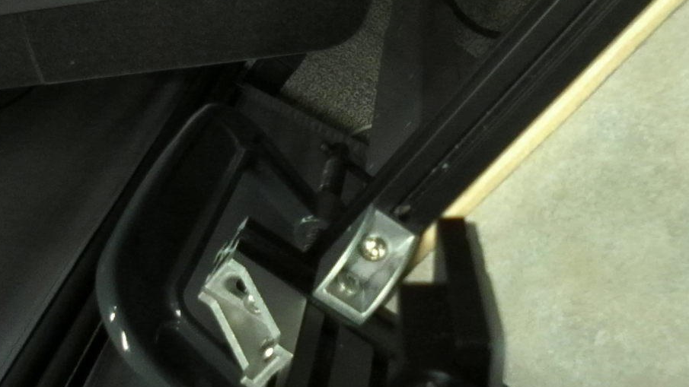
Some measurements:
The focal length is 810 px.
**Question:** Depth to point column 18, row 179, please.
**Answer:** 79.3 cm

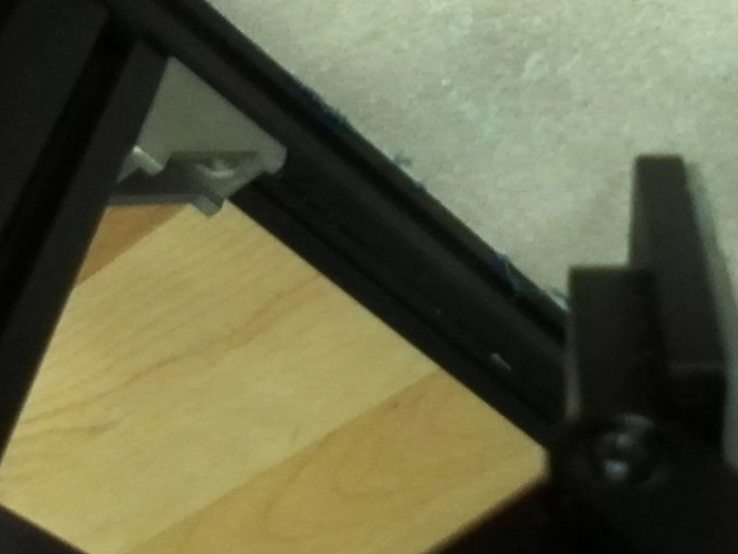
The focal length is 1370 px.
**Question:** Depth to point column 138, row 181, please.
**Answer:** 23.2 cm

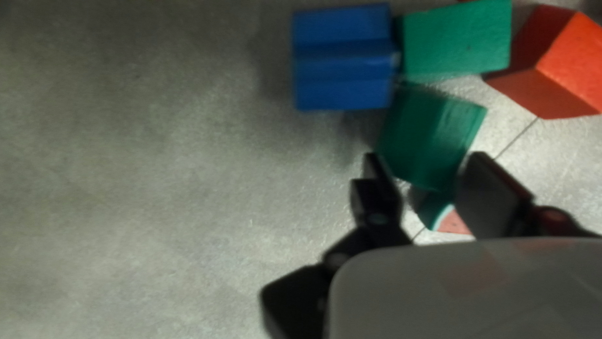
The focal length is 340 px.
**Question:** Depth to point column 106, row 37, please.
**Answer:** 16.2 cm

